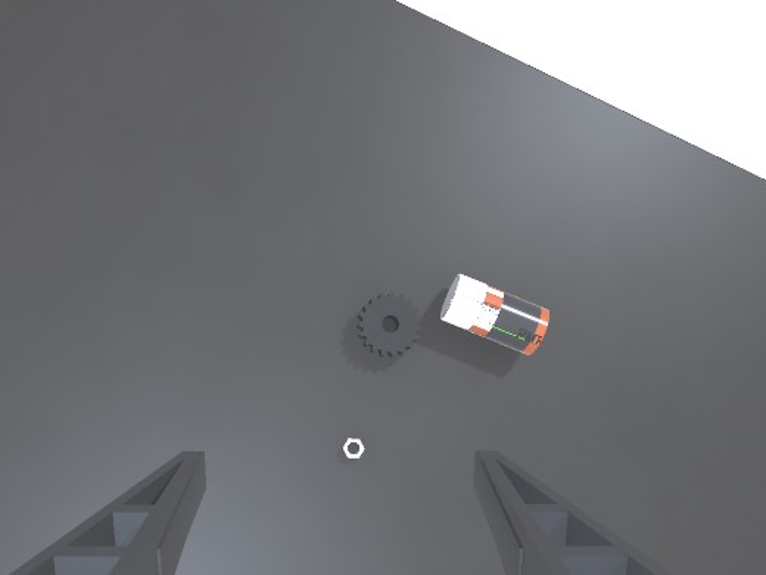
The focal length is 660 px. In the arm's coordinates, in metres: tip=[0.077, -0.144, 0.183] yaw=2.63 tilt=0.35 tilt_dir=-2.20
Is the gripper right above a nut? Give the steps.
Nut: at (348, 443)
Spot straight below the gripper: (322, 421)
Error right in the picture ≈ 0.014 m
Error up in the picture ≈ -0.011 m
Picture right, in the arm's axes = (cos(yaw), sin(yaw)) = (cos(2.63), sin(2.63)) = (-0.872, 0.490)
Picture up, in the arm's axes = (-sin(yaw), cos(yaw)) = (-0.490, -0.872)
Move = error right * picture right + error up * picture up = 0.014 * (-0.872, 0.490) + (-0.011) * (-0.490, -0.872) = (-0.007, 0.016) m
New position = tip + move = (0.077, -0.144) + (-0.007, 0.016) = (0.070, -0.128) m
Length of the move = sqrt((-0.007)^2 + 0.016^2) = 0.017 m
Lined up (within 0.02 m)? 0.017 < 0.02, so yes
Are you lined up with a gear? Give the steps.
Gear: at (398, 316)
Spot straight below the gripper: (322, 421)
Error right in the picture ≈ 0.039 m
Error up in the picture ≈ 0.055 m
Picture right, in the arm's axes = (cos(yaw), sin(yaw)) = (cos(2.63), sin(2.63)) = (-0.872, 0.490)
Picture up, in the arm's axes = (-sin(yaw), cos(yaw)) = (-0.490, -0.872)
Move = error right * picture right + error up * picture up = 0.039 * (-0.872, 0.490) + 0.055 * (-0.490, -0.872) = (-0.061, -0.029) m
New position = tip + move = (0.077, -0.144) + (-0.061, -0.029) = (0.016, -0.173) m
Length of the move = sqrt((-0.061)^2 + (-0.029)^2) = 0.068 m
Lined up (within 0.02 m)? 0.068 >= 0.02, so no
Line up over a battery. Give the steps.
Battery: at (495, 314)
Spot straight below the gripper: (322, 421)
Error right in the picture ≈ 0.087 m
Error up in the picture ≈ 0.055 m
Picture right, in the arm's axes = (cos(yaw), sin(yaw)) = (cos(2.63), sin(2.63)) = (-0.872, 0.490)
Picture up, in the arm's axes = (-sin(yaw), cos(yaw)) = (-0.490, -0.872)
Move = error right * picture right + error up * picture up = 0.087 * (-0.872, 0.490) + 0.055 * (-0.490, -0.872) = (-0.103, -0.005) m
New position = tip + move = (0.077, -0.144) + (-0.103, -0.005) = (-0.026, -0.149) m
Length of the move = sqrt((-0.103)^2 + (-0.005)^2) = 0.103 m
Lined up before the move (within 0.02 m)? 0.103 >= 0.02, so no
